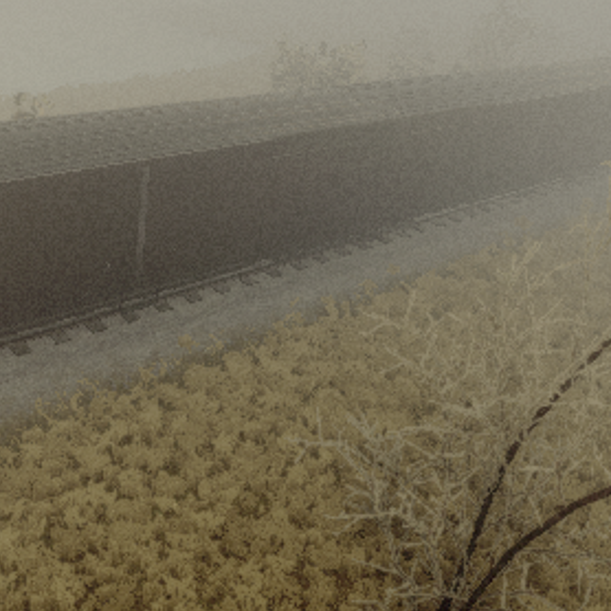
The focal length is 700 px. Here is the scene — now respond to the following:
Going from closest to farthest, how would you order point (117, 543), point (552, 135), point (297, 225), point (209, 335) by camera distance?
point (117, 543) → point (209, 335) → point (297, 225) → point (552, 135)

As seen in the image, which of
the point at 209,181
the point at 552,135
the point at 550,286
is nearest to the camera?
the point at 209,181

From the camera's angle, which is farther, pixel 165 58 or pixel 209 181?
pixel 165 58

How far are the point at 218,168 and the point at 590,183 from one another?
2296 centimetres

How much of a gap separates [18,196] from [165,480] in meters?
6.49

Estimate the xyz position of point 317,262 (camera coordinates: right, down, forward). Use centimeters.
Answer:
(23, -146, 2290)

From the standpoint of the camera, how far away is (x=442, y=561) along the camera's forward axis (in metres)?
14.0

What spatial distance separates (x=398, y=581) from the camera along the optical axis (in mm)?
13872

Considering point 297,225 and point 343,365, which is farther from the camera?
point 297,225

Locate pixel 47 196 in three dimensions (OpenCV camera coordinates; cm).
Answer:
(-542, -229, 1387)

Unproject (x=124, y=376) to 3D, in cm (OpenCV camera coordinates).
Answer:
(-440, 167, 1654)

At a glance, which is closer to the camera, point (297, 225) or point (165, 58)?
point (297, 225)

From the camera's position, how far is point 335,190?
817 inches

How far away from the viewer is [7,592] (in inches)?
461

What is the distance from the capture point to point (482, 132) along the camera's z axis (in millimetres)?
24956

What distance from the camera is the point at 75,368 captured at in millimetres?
16243
